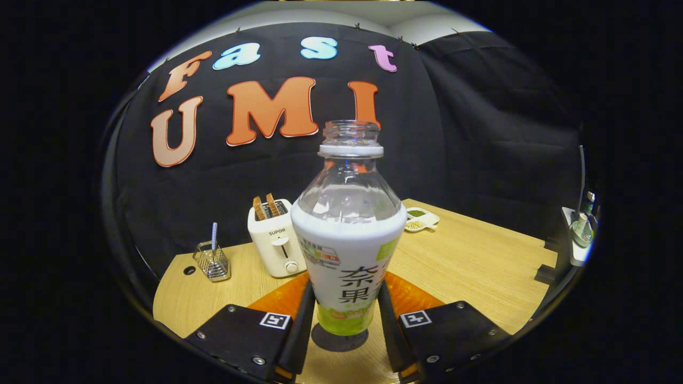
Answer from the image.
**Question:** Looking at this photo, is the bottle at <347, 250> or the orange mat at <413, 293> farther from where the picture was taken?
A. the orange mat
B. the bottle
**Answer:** A. the orange mat

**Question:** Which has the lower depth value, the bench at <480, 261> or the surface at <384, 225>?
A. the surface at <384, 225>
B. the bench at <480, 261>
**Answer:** A. the surface at <384, 225>

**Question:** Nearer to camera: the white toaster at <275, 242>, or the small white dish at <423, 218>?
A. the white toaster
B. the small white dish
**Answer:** A. the white toaster

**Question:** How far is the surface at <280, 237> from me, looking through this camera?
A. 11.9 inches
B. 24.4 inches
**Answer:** A. 11.9 inches

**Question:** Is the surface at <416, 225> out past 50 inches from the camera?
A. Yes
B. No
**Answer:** B. No

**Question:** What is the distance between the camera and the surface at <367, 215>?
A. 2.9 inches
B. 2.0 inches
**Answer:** A. 2.9 inches

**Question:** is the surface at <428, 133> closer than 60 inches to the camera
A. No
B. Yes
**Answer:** B. Yes

